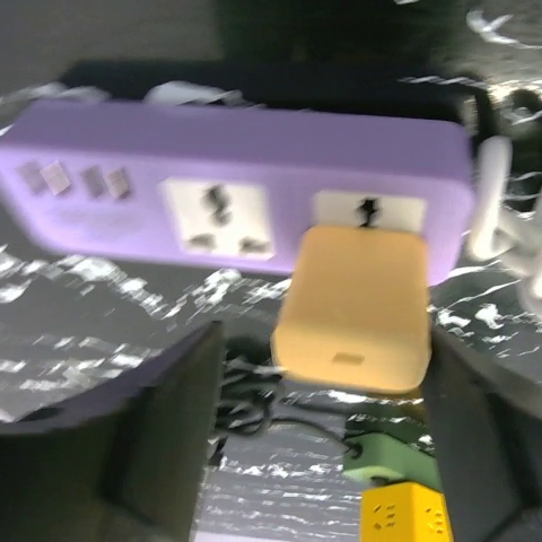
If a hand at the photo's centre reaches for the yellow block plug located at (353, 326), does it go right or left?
right
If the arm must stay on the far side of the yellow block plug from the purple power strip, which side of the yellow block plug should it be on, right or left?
right
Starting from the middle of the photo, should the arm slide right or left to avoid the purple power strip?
right
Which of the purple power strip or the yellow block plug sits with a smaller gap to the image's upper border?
the purple power strip
